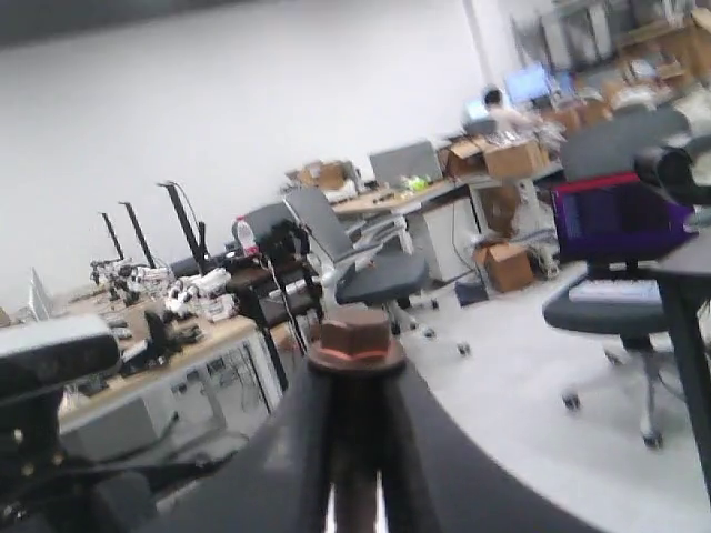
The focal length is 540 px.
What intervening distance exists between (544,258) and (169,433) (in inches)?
97.78

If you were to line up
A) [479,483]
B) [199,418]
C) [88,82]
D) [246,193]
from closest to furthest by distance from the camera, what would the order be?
1. [479,483]
2. [199,418]
3. [88,82]
4. [246,193]

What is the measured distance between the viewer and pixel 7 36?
3.639 meters

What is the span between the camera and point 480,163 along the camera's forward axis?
3873 millimetres

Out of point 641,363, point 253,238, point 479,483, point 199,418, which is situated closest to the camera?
point 479,483

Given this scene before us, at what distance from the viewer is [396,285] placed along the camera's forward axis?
271.0 centimetres

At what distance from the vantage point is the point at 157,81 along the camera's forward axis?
408.9 cm

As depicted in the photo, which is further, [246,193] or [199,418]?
[246,193]

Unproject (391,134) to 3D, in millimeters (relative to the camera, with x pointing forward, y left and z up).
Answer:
(5047, -318, 991)

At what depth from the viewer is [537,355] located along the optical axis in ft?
8.677

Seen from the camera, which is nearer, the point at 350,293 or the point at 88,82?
the point at 350,293

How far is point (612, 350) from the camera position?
242.1 centimetres

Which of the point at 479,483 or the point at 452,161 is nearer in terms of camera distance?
the point at 479,483

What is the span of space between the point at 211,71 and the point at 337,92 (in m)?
1.090

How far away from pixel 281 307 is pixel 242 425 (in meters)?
0.976

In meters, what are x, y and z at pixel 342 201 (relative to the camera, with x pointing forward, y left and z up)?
(4.416, 0.118, 0.328)

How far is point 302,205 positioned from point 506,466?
1.515 metres

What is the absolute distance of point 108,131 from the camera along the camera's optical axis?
12.931ft

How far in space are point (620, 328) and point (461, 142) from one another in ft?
7.728

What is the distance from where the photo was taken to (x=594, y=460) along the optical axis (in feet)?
6.049

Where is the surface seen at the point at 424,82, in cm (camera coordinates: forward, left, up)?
(518.9, -64.2, 151.1)

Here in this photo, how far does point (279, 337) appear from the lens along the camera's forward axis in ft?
8.756

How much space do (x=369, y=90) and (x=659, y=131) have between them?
3.265 metres
